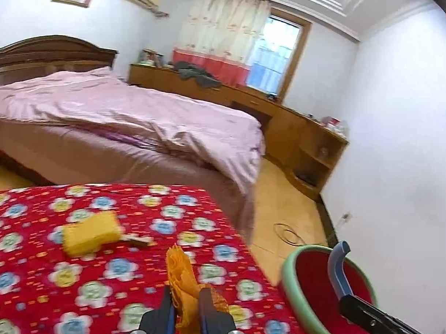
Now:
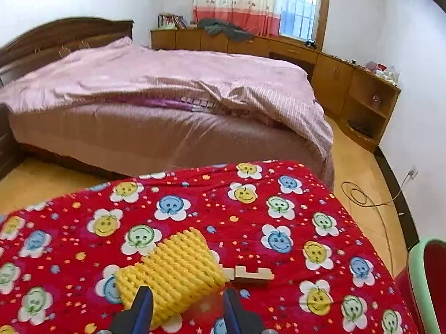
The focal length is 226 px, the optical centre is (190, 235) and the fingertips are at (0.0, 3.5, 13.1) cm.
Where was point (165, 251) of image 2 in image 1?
[92, 219]
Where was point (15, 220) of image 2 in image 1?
[1, 196]
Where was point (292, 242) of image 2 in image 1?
[174, 230]
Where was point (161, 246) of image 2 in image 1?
[89, 219]
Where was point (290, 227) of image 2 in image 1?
[175, 222]
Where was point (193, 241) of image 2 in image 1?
[109, 216]
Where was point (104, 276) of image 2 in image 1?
[55, 230]
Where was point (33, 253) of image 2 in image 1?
[12, 215]
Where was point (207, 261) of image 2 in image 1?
[114, 226]
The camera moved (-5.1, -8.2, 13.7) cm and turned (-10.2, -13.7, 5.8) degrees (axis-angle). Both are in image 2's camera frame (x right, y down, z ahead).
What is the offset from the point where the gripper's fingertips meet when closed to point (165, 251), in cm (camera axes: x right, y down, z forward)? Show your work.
Match in image 1: (92, 219)
Lens distortion: small
Corrected for the turn = (92, 219) rotated by (10.2, 13.7, -5.8) degrees = (147, 187)
Disparity in y = 187 - 251 = -64 px
Pixels from centre = 187 - 235 = -48 px
Depth = (focal length × move down - pixels from centre × move ahead) / disparity = (226 × (-8.2) - (-48) × 13.7) / (-64) = (-1853.2 - (-657.6)) / (-64) = -1195.6 / (-64) = 18.7 cm
Right of the camera = (x - centre x) × depth / focal length = (165 - 190) × 18.7 / 226 = -2.1 cm
Down from the camera = (y - centre y) × depth / focal length = (251 - 235) × 18.7 / 226 = 1.3 cm
From the fingertips = (right, down, depth) - fingertips = (-2.1, 1.3, 18.7) - (0.0, 3.5, 13.1) = (-2.1, -2.2, 5.6) cm
Between the fingers? no
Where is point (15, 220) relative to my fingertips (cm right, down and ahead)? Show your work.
Match in image 1: (1, 196)
Lens distortion: too large to triangulate
Depth ≈ 22.5 cm
Right of the camera ≈ -22.6 cm
Down from the camera ≈ -1.9 cm
From the fingertips = (right, down, depth) - fingertips = (-22.6, -1.9, 22.5) - (0.0, 3.5, 13.1) = (-22.6, -5.4, 9.4) cm
Between the fingers? no
